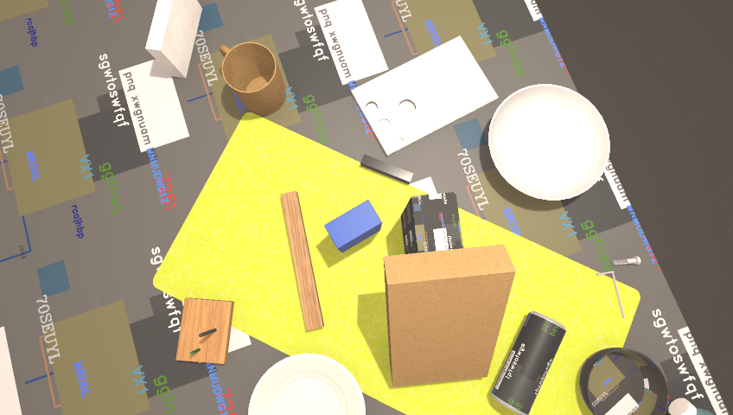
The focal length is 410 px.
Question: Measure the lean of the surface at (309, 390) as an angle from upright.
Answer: 90 deg

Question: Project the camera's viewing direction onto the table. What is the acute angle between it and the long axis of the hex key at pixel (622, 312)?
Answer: 8 deg

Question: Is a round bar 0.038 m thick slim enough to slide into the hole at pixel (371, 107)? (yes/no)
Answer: no

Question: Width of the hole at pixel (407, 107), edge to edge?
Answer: 0.028 m

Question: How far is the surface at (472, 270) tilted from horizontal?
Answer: 39 deg

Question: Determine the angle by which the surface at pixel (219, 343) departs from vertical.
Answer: 90 deg

